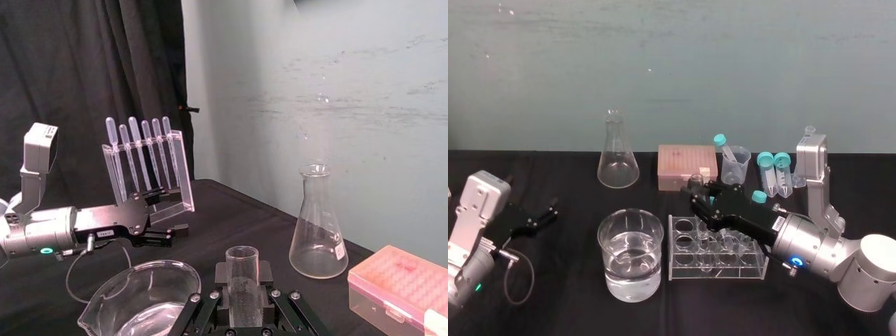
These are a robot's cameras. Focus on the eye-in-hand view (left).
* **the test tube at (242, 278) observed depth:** 5.8 in
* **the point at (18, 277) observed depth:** 19.7 in
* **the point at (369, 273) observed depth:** 12.2 in
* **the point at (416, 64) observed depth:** 21.7 in
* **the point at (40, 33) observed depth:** 39.7 in
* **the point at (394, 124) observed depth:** 24.2 in
